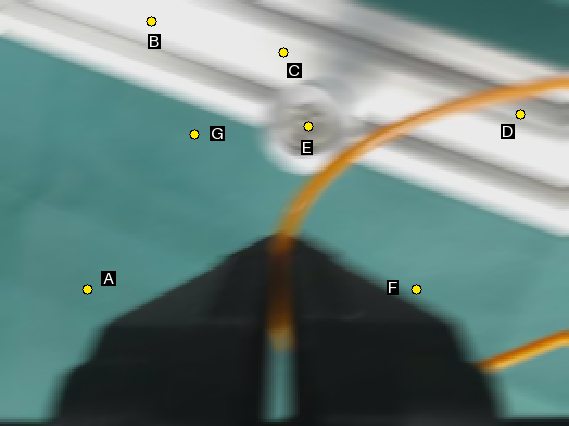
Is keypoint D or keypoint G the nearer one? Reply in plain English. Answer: That would be keypoint D.
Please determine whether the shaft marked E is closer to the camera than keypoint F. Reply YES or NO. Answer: YES.
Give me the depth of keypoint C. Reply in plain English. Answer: Roughly 24.1 cm from the viewpoint.
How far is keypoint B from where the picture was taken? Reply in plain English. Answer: Roughly 25.0 cm.
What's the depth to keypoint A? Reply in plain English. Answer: It's about 34.3 cm away.
